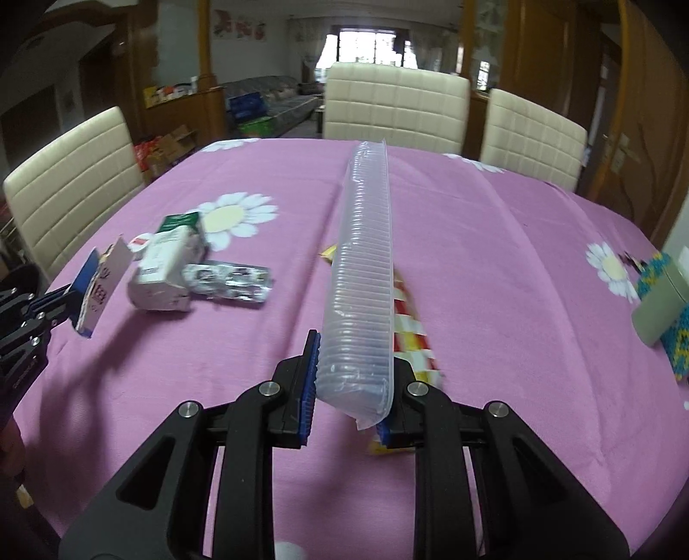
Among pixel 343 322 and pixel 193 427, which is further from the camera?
pixel 343 322

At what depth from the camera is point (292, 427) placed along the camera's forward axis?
0.210 ft

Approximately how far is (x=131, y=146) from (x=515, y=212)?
0.908 m

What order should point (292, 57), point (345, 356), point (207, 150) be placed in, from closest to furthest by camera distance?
point (345, 356), point (207, 150), point (292, 57)

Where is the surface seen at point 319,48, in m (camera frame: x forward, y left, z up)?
(4.036, 0.502, 4.780)

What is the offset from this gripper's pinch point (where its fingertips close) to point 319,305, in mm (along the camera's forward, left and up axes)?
(86, 21, 13)

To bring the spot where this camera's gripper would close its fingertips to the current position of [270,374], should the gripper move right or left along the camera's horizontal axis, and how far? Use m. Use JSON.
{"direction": "left", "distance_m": 0.052}

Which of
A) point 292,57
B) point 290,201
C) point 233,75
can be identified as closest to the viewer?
point 290,201

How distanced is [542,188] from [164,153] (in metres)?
2.576

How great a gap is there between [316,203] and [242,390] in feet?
0.807

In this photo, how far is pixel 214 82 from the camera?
1.667m

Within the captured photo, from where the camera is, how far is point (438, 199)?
35.8 cm

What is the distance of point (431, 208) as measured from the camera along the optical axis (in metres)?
0.338

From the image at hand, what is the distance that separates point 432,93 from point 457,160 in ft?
0.821

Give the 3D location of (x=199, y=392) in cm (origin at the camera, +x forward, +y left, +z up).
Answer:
(15.4, 10.1, -8.1)

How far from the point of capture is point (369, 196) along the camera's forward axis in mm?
128

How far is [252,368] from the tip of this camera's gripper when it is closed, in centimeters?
8.3

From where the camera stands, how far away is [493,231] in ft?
1.008

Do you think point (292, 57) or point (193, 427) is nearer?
point (193, 427)

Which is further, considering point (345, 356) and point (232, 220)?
point (232, 220)

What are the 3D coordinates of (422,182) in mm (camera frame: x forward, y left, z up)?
(396, -126, 151)

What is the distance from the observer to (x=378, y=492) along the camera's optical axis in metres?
0.116

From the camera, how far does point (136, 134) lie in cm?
174.0

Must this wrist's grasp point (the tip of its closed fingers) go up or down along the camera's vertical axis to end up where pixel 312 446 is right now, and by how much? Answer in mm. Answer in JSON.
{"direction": "down", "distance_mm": 66}

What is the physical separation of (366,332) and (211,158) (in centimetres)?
57.1

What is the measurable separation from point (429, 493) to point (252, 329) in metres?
0.180

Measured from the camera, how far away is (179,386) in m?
0.154
